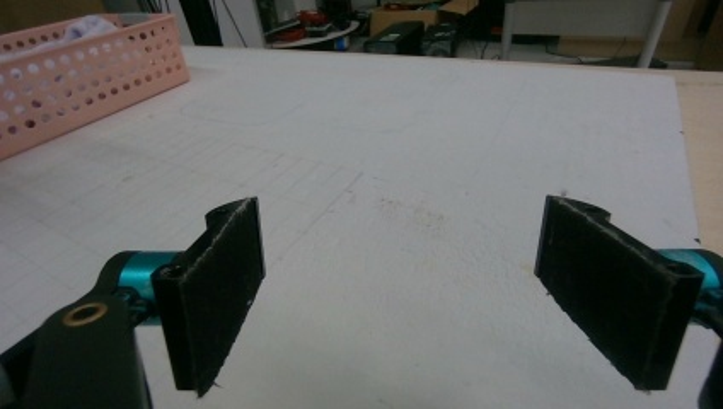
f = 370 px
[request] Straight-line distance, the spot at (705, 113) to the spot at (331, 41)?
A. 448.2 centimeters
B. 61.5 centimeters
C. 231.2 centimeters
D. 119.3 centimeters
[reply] C. 231.2 centimeters
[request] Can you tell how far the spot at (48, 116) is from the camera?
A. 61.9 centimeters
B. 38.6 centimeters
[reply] B. 38.6 centimeters
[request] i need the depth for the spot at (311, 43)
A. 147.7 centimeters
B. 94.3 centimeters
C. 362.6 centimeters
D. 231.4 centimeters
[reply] D. 231.4 centimeters
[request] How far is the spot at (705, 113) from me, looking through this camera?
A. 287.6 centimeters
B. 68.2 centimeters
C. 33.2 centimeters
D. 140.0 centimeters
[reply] C. 33.2 centimeters
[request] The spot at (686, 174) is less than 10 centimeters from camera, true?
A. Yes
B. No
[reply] B. No
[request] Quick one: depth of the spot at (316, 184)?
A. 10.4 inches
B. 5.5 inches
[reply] A. 10.4 inches
